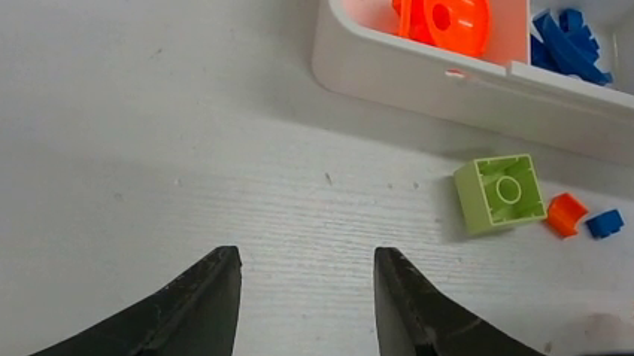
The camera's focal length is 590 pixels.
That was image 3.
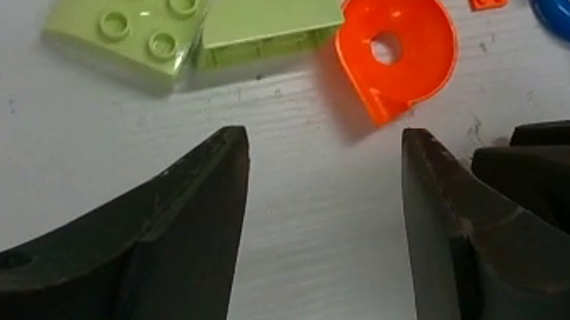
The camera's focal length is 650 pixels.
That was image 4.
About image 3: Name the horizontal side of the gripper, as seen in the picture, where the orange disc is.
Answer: right
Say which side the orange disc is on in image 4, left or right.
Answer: right
